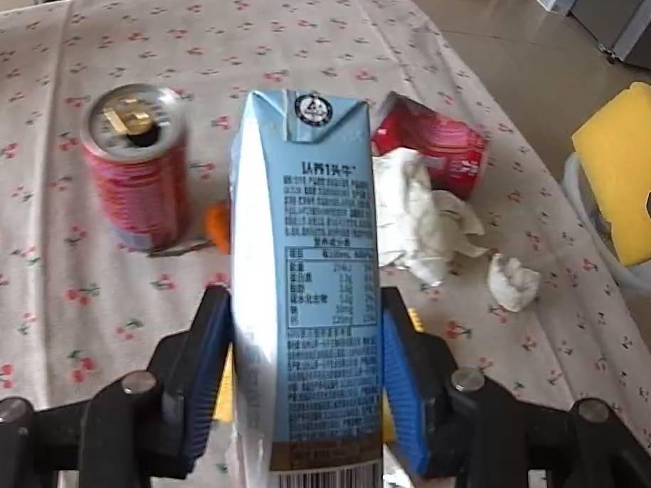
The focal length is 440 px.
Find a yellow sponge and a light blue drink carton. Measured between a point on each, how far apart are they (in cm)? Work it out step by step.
Yellow sponge: pixel (629, 145), depth ≈ 17.7 cm
Light blue drink carton: pixel (304, 247), depth ≈ 10.1 cm
Difference in the image plane ≈ 17.1 cm
Depth difference = 17.7 − 10.1 = 7.6 cm
Distance = √(difference in the image plane² + depth difference²) = √(17.1² + 7.6²) = 18.7 cm
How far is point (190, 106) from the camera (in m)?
0.307
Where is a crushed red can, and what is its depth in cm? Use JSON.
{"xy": [134, 132], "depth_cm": 18.4}
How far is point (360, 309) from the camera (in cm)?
10.1
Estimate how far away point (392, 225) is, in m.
0.239
